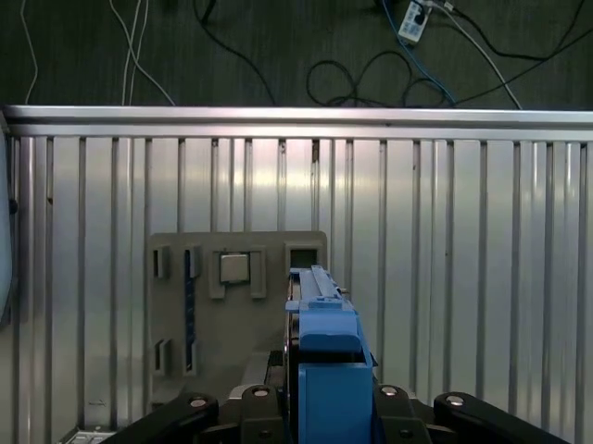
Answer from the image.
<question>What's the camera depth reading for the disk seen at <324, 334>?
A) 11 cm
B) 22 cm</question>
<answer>A</answer>
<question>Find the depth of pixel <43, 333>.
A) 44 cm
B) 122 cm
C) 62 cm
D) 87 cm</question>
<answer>A</answer>
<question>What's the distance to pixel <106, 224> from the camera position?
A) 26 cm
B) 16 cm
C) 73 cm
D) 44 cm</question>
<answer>D</answer>
